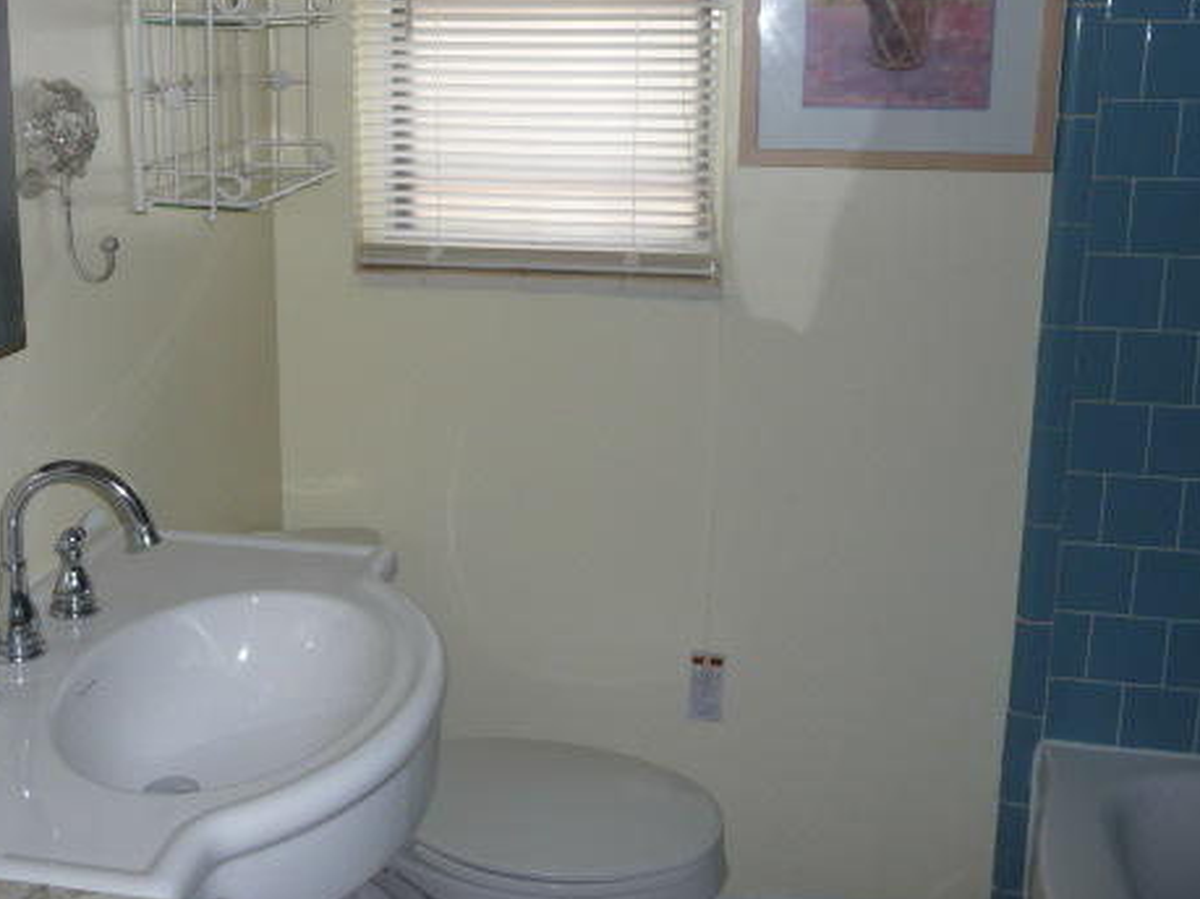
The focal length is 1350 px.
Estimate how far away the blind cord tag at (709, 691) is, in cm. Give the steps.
Endpoints: (709, 652), (704, 721)
Real span ≈ 11.2 cm
Span in the image = √((709 − 704)² + (721 − 652)²) = 69 px
Distance = focal length × real span / span in the image = 1350 × 11.2 / 69 = 219.1 cm
